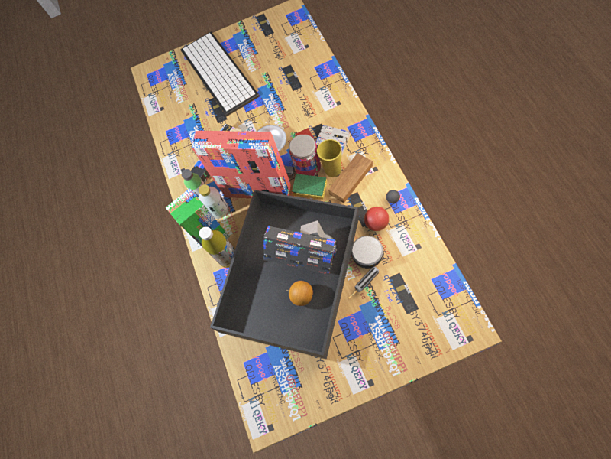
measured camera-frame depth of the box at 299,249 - 117 cm
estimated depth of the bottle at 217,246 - 119 cm
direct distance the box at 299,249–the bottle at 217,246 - 21 cm
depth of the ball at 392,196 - 129 cm
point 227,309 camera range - 126 cm
